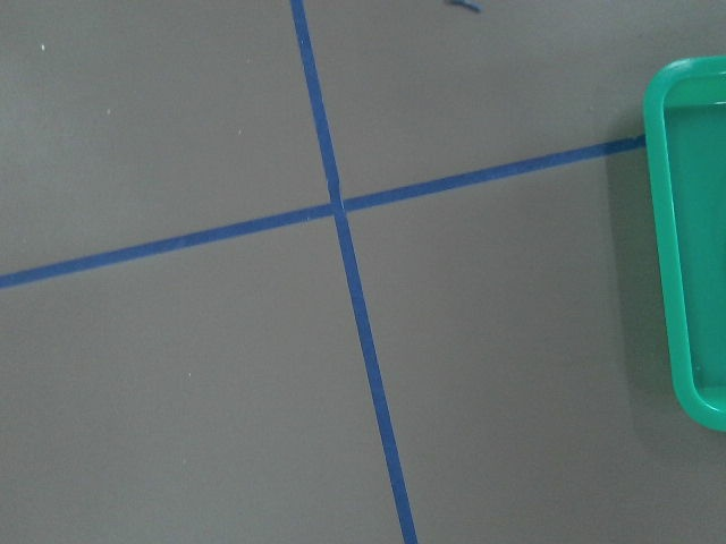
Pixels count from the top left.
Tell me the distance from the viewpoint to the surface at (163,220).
422mm

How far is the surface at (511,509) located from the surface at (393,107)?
327mm

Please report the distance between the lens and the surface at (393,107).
426mm

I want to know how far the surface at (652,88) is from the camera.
383mm

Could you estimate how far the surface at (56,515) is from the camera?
404mm

